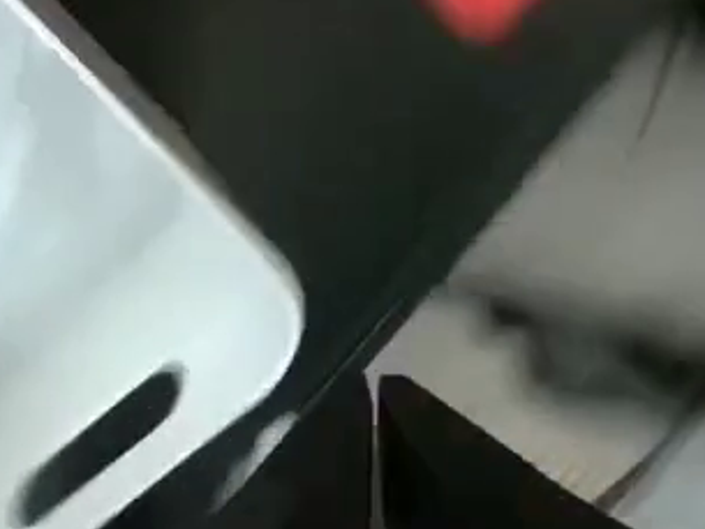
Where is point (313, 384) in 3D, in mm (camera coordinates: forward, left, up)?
(289, 16, -47)

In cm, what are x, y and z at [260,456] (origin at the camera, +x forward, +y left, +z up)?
(30.0, 3.8, -7.8)

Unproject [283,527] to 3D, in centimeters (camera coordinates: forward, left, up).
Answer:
(6.2, 0.6, -2.2)

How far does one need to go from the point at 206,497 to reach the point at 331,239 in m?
0.128

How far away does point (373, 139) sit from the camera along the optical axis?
0.783ft

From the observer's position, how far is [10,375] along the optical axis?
237mm

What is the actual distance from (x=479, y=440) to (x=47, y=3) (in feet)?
0.509

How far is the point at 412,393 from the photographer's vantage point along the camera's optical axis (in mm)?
98

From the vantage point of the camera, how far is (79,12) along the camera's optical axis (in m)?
0.185

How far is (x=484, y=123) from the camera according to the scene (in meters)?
0.247

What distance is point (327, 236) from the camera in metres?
0.254

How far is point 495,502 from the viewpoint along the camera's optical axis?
6.8 centimetres

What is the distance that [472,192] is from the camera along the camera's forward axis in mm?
262

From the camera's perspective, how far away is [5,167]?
0.200 metres

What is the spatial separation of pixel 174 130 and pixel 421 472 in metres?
0.155

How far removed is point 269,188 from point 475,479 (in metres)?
0.173
